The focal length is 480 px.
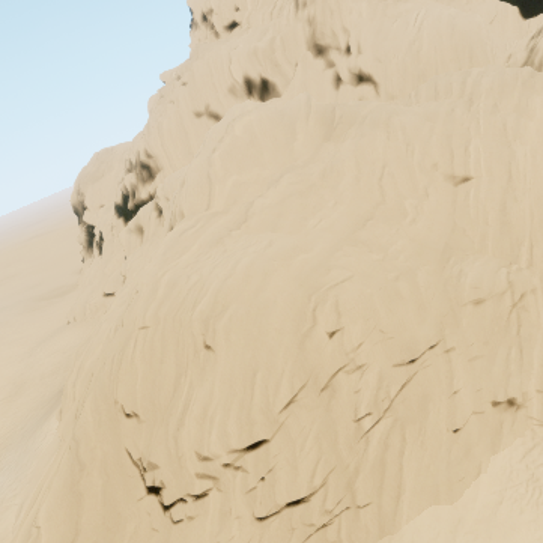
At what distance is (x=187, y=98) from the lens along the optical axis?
138 feet

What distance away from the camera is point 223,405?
15784 mm

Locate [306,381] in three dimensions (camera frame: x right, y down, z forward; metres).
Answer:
(1.23, 3.75, 16.13)

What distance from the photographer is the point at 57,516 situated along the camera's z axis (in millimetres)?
17946

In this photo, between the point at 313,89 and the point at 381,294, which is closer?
the point at 381,294

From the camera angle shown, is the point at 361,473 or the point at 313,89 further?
the point at 313,89

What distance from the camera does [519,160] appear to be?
76.3 ft

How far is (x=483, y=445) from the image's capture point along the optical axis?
62.6 feet

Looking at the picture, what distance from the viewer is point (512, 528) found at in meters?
15.9

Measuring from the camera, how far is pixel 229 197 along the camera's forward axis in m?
23.5

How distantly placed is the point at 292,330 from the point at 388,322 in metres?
4.12

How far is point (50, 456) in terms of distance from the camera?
25.5 metres

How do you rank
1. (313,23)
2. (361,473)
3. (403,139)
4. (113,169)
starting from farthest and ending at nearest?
1. (113,169)
2. (313,23)
3. (403,139)
4. (361,473)

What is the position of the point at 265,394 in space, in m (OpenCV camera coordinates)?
(-0.14, 4.05, 15.59)

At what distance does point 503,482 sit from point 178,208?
1880cm

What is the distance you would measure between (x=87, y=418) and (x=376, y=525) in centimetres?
1130

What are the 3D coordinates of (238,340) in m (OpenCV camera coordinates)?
(-1.06, 2.39, 16.43)

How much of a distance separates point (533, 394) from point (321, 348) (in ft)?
34.0

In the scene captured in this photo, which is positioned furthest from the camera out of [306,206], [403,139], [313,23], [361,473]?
[313,23]

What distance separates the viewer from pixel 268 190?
76.8 ft

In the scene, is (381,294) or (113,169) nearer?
(381,294)

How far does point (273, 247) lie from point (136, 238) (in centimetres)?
2263

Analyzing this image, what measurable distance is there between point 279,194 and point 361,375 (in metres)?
9.74
